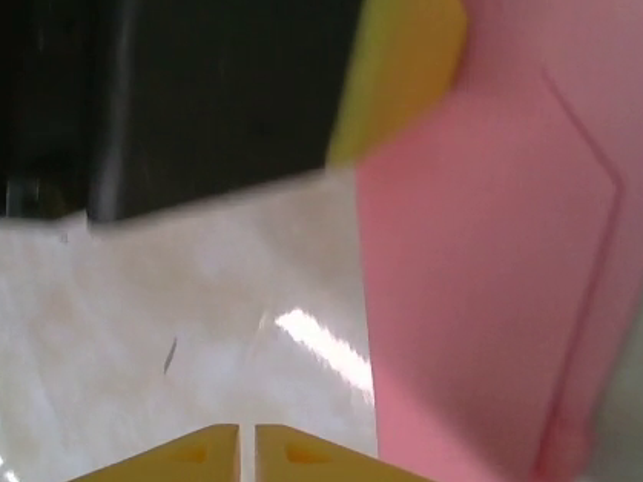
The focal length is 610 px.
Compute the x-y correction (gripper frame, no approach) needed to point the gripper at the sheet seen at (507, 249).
right: 47 millimetres / up: 21 millimetres

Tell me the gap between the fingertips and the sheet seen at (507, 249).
58 millimetres

